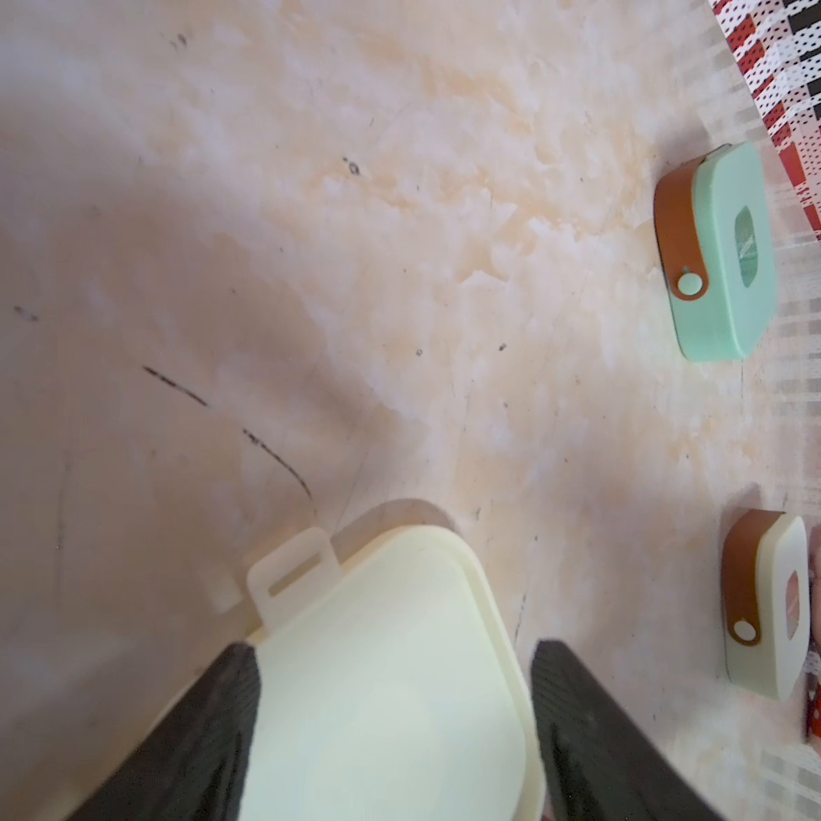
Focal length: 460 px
- alignment offset from the tool axis to the mint green case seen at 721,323: Right 177 mm; up 13 mm.
- gripper advance to level with the mint green case: 179 mm.
- tool tip to the lid seen at 393,731 along axis: 14 mm.
